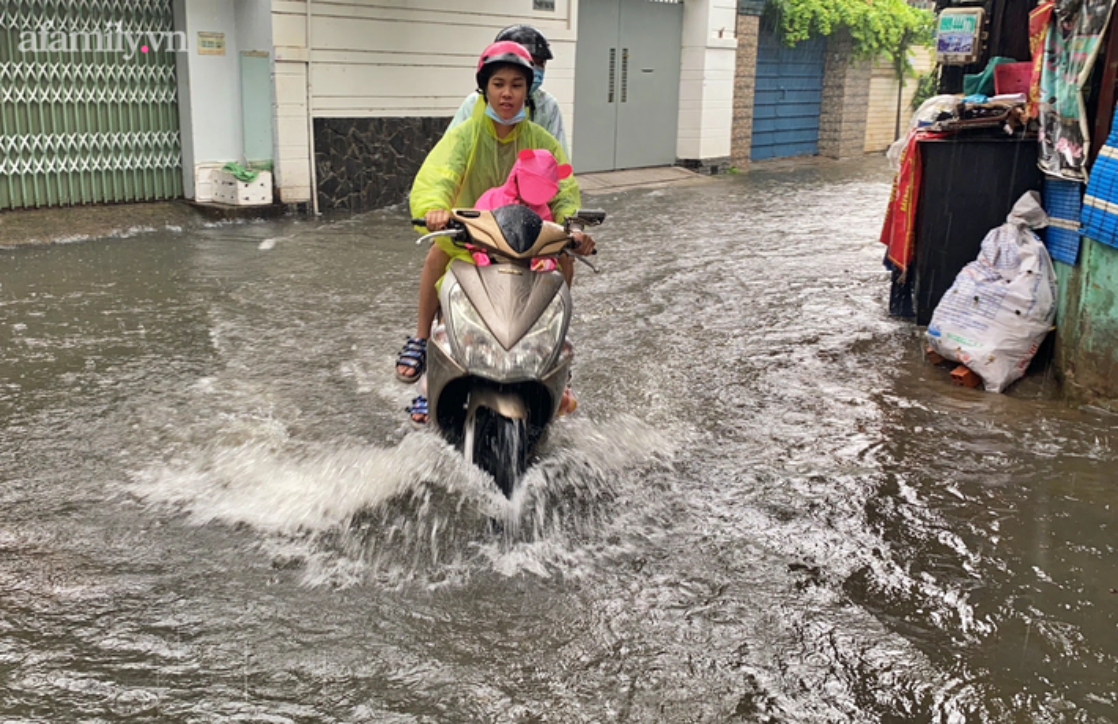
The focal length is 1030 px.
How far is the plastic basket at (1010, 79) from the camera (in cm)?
697.3
